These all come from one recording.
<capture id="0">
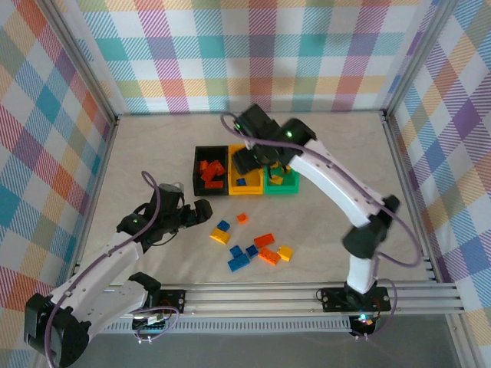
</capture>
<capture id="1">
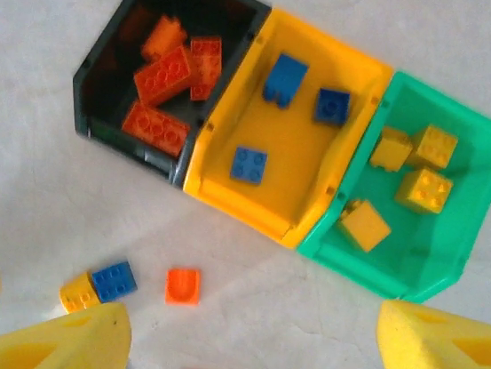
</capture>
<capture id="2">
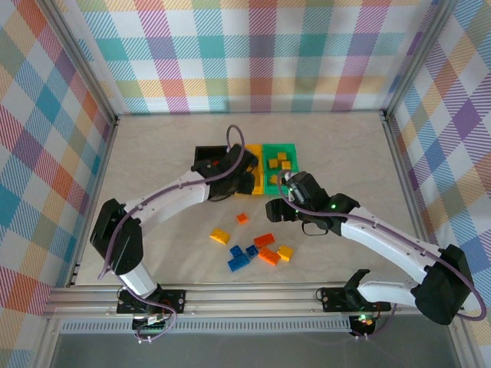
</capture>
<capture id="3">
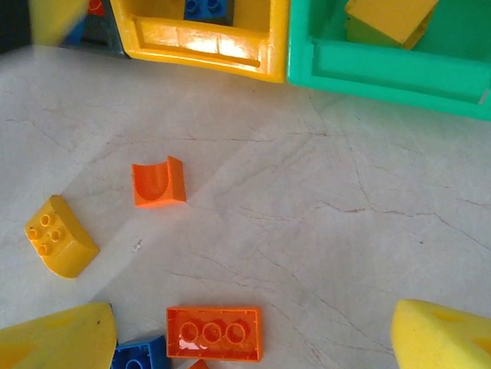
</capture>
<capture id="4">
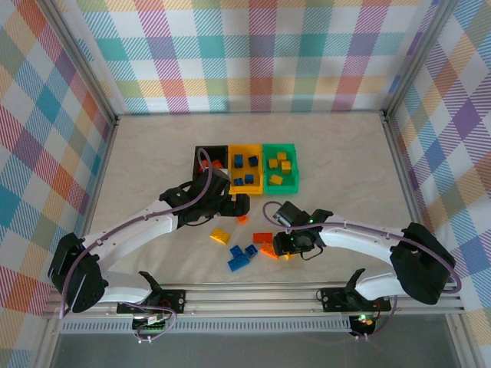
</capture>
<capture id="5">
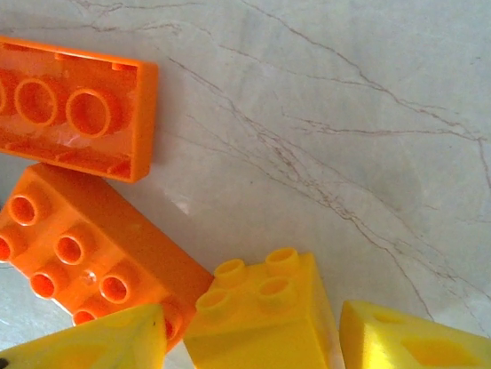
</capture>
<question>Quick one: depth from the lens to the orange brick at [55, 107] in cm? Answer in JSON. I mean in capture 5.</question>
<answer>{"value_cm": 9.3}</answer>
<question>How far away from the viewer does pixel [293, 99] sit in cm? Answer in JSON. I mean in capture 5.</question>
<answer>{"value_cm": 9.3}</answer>
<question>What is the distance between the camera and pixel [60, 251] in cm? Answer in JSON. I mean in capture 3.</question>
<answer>{"value_cm": 25.9}</answer>
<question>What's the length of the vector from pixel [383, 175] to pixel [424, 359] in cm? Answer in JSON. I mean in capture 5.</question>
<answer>{"value_cm": 4.5}</answer>
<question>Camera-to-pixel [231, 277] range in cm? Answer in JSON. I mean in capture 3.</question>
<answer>{"value_cm": 23.7}</answer>
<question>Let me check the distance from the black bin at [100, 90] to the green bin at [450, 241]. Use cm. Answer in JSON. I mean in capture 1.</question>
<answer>{"value_cm": 34.3}</answer>
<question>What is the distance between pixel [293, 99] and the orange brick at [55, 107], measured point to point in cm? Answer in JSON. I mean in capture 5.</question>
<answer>{"value_cm": 6.3}</answer>
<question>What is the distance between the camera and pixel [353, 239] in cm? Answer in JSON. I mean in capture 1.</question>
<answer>{"value_cm": 32.8}</answer>
